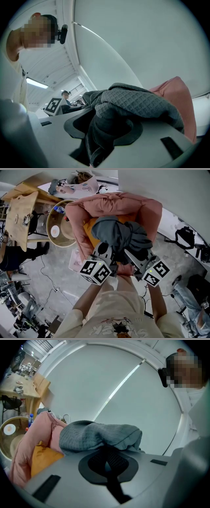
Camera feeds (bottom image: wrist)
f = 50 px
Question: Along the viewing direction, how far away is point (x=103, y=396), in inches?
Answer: 22.4

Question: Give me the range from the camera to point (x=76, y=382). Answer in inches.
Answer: 21.6

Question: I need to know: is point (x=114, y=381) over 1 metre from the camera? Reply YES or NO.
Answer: NO

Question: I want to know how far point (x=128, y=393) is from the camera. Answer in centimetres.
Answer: 53.7

